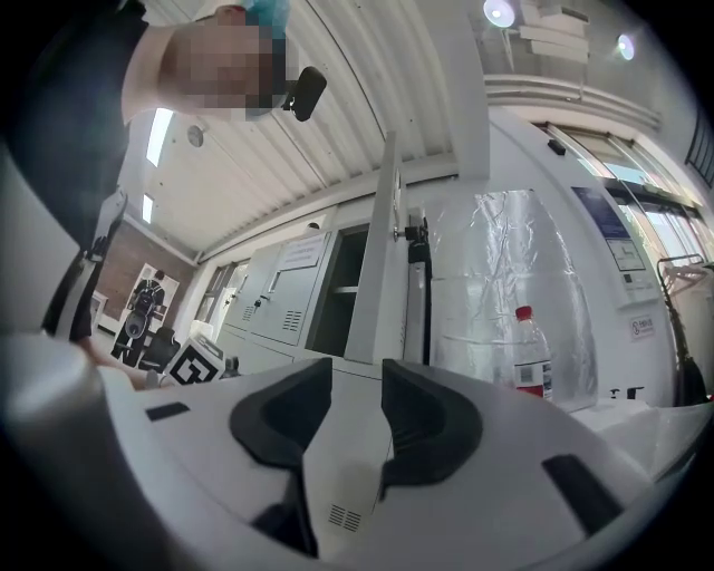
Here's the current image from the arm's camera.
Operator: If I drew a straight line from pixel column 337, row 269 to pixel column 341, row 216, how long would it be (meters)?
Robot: 1.03 metres
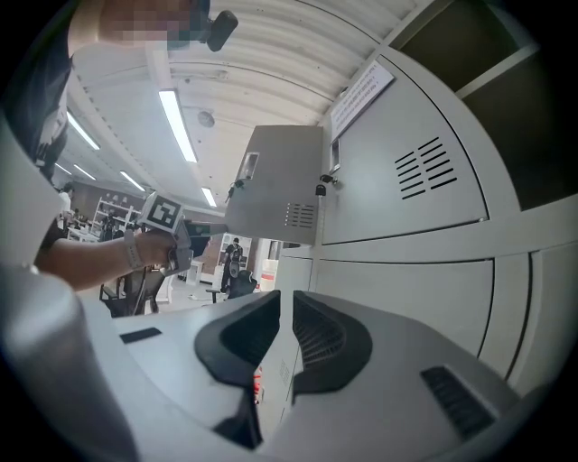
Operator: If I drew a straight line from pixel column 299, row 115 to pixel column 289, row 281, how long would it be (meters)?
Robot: 1.67 metres
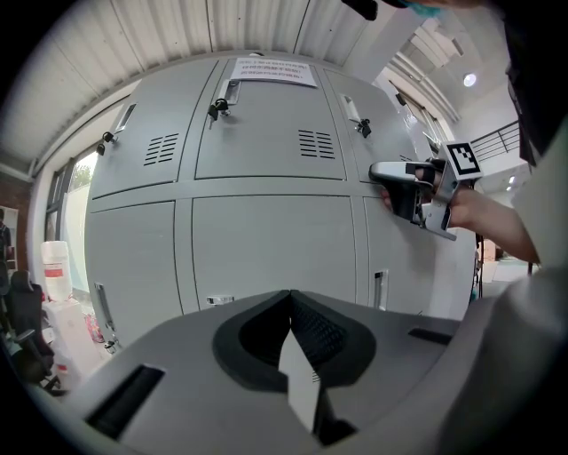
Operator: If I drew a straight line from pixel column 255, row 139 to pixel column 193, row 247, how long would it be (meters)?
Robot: 0.20 metres
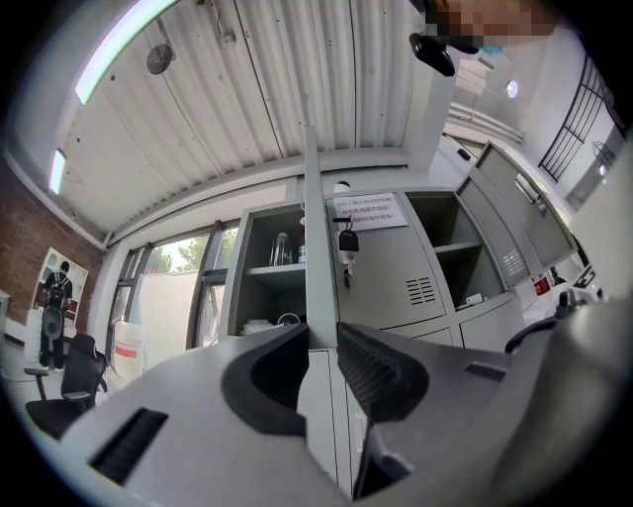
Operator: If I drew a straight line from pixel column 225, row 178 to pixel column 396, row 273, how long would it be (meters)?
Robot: 1.73 metres
